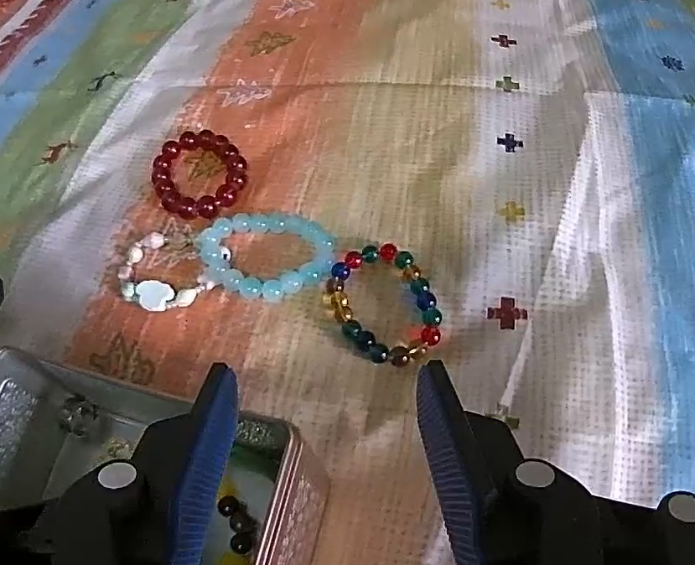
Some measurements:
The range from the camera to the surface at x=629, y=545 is 7 centimeters.
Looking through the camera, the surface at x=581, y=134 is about 29 centimeters away.
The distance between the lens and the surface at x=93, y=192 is 32 centimeters.
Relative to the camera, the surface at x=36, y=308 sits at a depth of 27 centimeters.
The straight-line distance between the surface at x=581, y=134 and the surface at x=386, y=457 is 23 centimeters.
